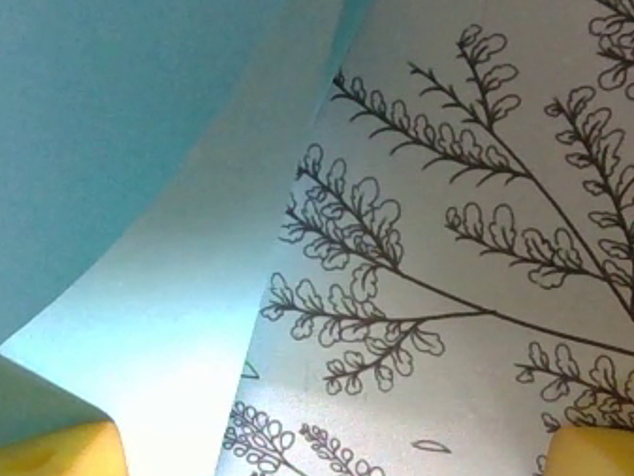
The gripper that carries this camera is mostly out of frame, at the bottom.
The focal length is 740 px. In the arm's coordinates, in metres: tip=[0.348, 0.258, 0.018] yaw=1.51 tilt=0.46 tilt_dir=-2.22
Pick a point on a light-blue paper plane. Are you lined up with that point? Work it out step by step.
Light-blue paper plane: at (121, 36)
Spot straight below the gripper: (366, 429)
Gap right in the picture ≈ -0.031 m
Gap up in the picture ≈ 0.053 m
Picture right, in the arm's axes = (cos(yaw), sin(yaw)) = (cos(1.51), sin(1.51)) = (0.061, 0.998)
Picture up, in the arm's axes = (-sin(yaw), cos(yaw)) = (-0.998, 0.061)
Move = gap right × picture right + gap up × picture up = -0.031 × (0.061, 0.998) + 0.053 × (-0.998, 0.061) = (-0.055, -0.028) m
New position = tip + move = (0.348, 0.258) + (-0.055, -0.028) = (0.293, 0.230) m
Length of the move = √((-0.055)² + (-0.028)²) = 0.062 m
Lined up (within 0.02 m)? 0.062 ≥ 0.02, so no
